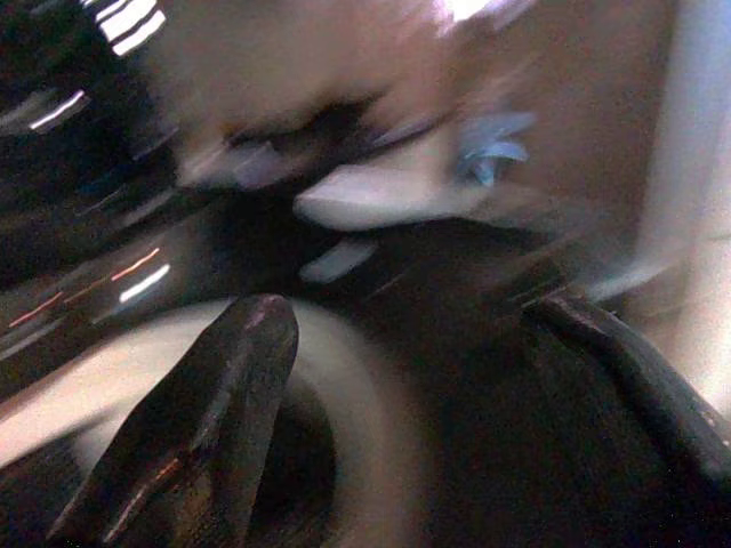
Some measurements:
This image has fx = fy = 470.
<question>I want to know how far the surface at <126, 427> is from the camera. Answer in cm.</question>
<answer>6.3</answer>
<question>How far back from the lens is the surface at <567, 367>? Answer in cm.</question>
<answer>8.4</answer>
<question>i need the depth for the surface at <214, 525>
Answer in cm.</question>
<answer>6.3</answer>
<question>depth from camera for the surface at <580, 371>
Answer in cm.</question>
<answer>7.9</answer>
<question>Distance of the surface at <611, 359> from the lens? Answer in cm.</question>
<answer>7.2</answer>
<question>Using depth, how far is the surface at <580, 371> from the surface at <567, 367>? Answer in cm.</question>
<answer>0.5</answer>
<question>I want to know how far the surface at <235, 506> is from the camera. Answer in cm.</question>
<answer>7.0</answer>
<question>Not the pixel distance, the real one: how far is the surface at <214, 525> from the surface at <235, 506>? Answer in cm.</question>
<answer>0.7</answer>
